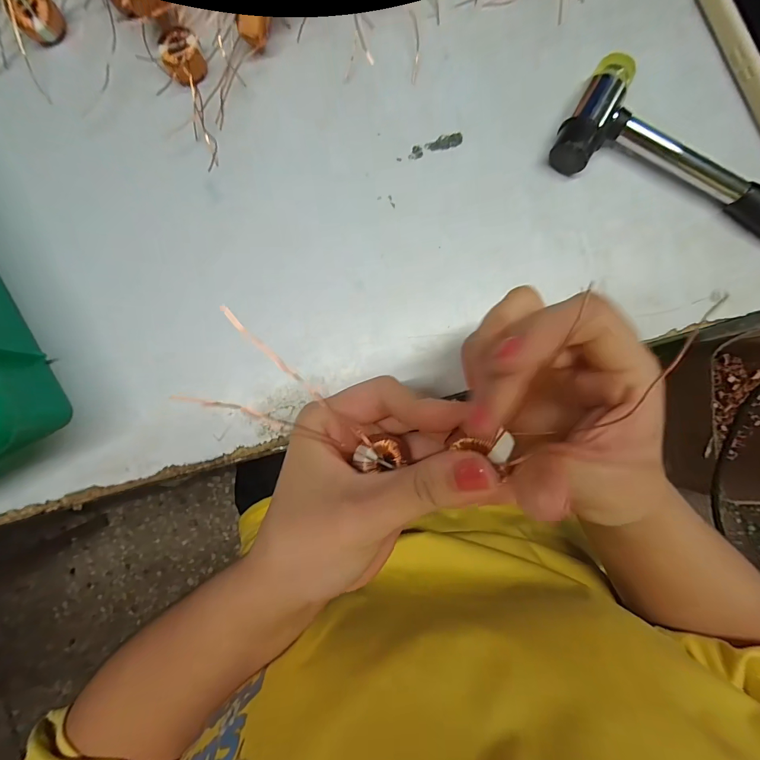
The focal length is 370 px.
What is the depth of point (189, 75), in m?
0.209
